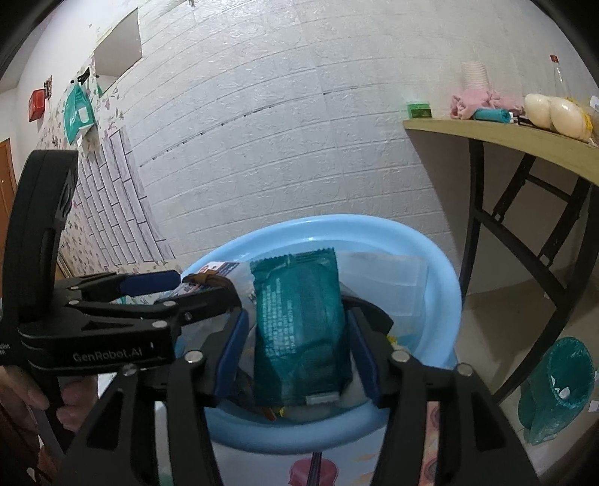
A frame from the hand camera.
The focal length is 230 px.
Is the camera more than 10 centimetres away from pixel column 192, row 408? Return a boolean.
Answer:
False
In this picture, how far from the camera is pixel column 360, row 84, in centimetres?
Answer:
46 centimetres.
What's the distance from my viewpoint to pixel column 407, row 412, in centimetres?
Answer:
5 centimetres.
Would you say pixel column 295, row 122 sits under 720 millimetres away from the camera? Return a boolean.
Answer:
True
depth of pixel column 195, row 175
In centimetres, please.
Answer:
66 centimetres.
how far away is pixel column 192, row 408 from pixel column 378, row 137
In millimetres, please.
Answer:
644 millimetres.
